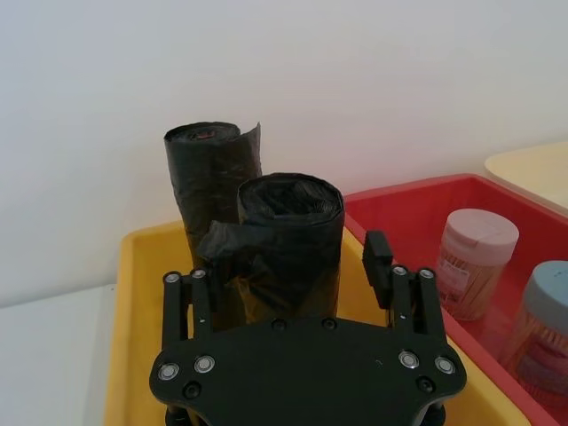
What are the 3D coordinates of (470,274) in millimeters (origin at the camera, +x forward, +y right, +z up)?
(273, 148, -48)

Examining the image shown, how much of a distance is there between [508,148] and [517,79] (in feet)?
0.294

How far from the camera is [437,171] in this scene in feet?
1.411

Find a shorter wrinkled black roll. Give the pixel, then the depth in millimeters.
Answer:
(289,230), 136 millimeters

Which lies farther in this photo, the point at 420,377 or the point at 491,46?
the point at 491,46

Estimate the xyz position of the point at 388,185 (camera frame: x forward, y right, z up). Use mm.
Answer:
(409, 123, 34)

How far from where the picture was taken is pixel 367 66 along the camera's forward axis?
0.334 m

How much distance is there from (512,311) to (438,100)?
227mm

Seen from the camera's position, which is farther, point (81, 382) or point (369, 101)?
point (369, 101)

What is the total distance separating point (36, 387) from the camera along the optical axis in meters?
0.259

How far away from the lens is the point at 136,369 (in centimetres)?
19.9

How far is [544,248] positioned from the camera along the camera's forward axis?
1.053 feet

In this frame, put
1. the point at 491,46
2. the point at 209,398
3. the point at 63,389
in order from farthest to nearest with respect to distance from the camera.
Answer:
the point at 491,46, the point at 63,389, the point at 209,398

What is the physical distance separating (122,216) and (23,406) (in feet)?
0.527

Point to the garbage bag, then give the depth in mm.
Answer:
(209, 169), 211 mm

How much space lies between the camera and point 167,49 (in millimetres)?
267

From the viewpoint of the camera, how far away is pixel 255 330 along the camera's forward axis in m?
0.116

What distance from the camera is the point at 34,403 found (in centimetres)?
24.8

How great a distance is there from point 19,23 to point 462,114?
0.425 m
